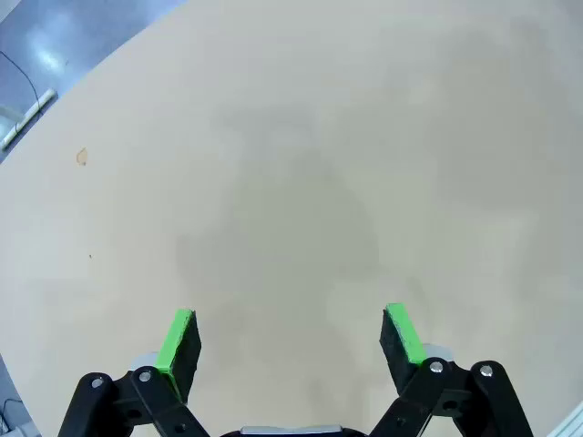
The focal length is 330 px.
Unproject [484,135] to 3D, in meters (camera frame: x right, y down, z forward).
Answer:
(0.168, -0.078, 0.247)

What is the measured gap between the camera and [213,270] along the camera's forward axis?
260mm

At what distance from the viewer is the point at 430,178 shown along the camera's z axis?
24.9 centimetres

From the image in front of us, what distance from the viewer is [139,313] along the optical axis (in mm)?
263

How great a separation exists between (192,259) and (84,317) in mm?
135

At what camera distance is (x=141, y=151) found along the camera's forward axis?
0.281 m

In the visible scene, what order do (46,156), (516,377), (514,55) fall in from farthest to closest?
(46,156) > (514,55) > (516,377)

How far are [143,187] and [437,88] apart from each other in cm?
27.7

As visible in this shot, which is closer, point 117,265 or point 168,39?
point 117,265

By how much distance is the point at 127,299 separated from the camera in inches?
10.47

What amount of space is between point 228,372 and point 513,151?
0.310m

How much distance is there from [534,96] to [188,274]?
366mm

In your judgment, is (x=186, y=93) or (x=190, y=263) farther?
(x=186, y=93)

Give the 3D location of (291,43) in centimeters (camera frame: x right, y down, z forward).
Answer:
(0.0, -16.9, 27.7)

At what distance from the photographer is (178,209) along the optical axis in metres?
0.269

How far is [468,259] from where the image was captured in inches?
9.37

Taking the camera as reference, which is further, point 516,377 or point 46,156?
point 46,156

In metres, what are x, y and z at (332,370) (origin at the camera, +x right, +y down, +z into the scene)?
(0.033, 0.115, 0.240)

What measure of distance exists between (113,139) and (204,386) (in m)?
0.246

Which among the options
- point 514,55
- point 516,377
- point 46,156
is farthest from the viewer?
point 46,156

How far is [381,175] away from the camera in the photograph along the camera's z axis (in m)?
0.254

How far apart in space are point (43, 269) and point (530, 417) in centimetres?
51.2

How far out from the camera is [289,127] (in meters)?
0.267
